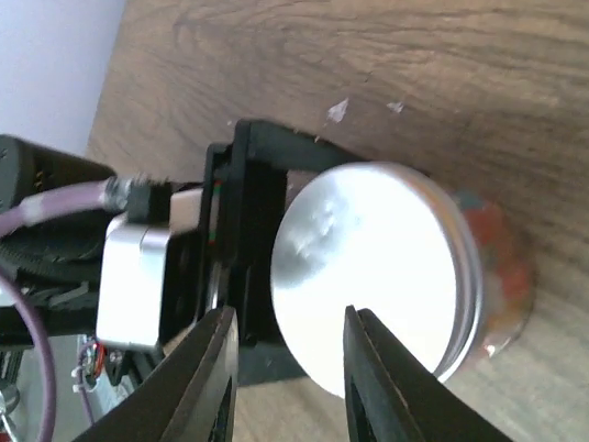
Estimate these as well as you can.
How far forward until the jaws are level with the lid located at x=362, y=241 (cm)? 5.7
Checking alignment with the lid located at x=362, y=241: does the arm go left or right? right
